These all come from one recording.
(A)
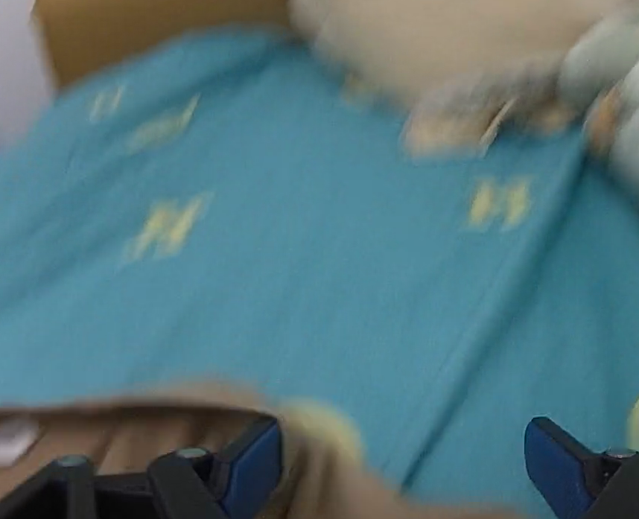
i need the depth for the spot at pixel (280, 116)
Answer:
about 42.0 centimetres
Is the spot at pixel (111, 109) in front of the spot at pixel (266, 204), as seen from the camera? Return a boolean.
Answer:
false
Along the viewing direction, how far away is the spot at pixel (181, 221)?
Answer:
about 31.8 centimetres
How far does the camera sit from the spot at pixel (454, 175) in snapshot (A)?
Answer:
about 32.5 centimetres
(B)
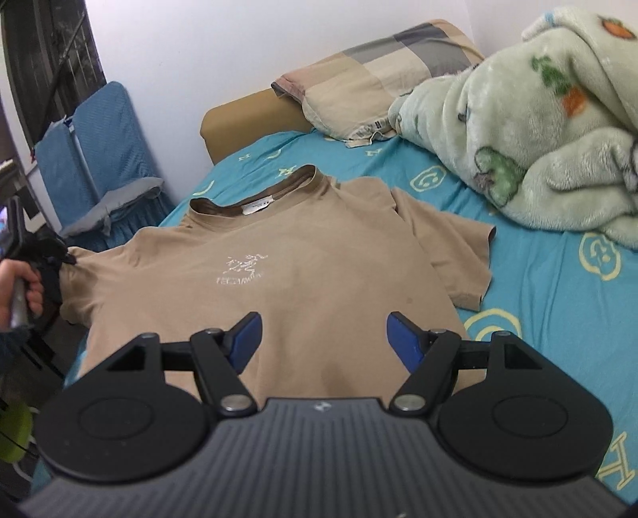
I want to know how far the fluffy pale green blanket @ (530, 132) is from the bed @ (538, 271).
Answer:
about 15.8 centimetres
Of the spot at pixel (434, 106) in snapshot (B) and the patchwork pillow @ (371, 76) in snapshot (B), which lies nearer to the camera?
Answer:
the spot at pixel (434, 106) in snapshot (B)
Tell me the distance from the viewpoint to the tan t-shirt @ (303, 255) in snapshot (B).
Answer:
about 33.5 centimetres
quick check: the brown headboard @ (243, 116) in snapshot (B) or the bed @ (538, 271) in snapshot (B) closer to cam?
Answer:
the bed
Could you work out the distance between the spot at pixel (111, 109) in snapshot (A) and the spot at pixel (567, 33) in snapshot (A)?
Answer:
about 40.8 centimetres
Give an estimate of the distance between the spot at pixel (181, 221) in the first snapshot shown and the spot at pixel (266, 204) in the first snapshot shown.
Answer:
about 5.2 centimetres
